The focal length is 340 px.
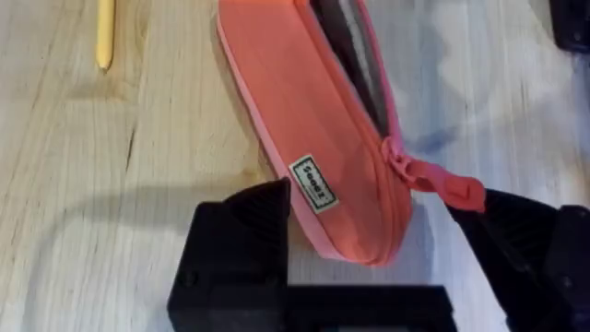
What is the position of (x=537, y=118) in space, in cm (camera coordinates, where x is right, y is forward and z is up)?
(23.3, 31.8, 4.8)

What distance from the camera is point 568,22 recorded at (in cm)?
33.7

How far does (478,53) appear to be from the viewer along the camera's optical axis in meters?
0.320

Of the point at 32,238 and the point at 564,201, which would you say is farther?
the point at 564,201

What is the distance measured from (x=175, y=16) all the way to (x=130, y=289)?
0.206m

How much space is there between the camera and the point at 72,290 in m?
0.212

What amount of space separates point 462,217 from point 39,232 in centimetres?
25.3

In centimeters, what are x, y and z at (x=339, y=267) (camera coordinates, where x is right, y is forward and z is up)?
(3.5, 24.8, -7.3)

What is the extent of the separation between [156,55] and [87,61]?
48mm

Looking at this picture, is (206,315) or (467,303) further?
(467,303)

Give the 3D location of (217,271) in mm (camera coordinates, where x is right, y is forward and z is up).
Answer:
(-26, 118, -36)

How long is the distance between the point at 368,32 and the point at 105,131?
18.9cm

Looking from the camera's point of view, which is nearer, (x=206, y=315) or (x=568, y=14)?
(x=206, y=315)

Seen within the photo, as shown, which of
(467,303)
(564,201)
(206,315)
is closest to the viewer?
(206,315)

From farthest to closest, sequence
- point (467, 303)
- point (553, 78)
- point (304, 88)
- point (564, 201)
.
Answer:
point (553, 78) > point (564, 201) > point (467, 303) > point (304, 88)

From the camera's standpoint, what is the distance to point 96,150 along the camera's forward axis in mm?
233

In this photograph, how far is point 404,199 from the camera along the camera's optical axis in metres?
0.184

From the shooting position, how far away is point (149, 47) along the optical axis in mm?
257

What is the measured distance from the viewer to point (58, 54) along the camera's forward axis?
0.793 ft

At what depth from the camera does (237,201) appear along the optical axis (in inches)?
6.27

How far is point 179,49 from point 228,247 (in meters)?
0.192

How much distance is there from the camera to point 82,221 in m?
0.221

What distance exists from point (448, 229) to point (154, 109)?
9.76 inches
